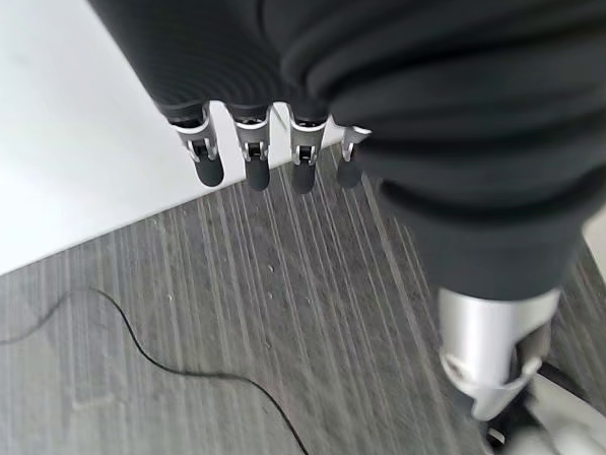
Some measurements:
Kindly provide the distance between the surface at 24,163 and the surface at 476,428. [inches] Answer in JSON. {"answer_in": 33.7}
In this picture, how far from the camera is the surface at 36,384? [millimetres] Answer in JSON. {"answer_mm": 764}
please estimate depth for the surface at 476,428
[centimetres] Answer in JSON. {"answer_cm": 45.3}
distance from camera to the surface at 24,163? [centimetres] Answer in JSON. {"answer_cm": 56.4}
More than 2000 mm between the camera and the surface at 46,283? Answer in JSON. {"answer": false}
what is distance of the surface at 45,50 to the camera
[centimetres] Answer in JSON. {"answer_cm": 40.1}
